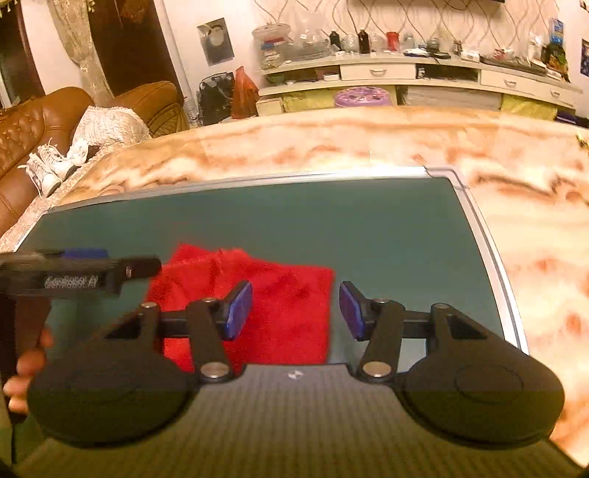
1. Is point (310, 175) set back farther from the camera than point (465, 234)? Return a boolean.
True
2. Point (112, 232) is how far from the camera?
From the viewpoint of this photo, point (112, 232) is 32 cm away.
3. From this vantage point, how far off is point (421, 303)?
From where the picture was taken, point (421, 303) is about 18 cm away.
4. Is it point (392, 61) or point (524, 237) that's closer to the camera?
In the comparison between point (392, 61) and point (524, 237), the closer to the camera is point (524, 237).
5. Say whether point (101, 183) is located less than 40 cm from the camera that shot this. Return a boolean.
False
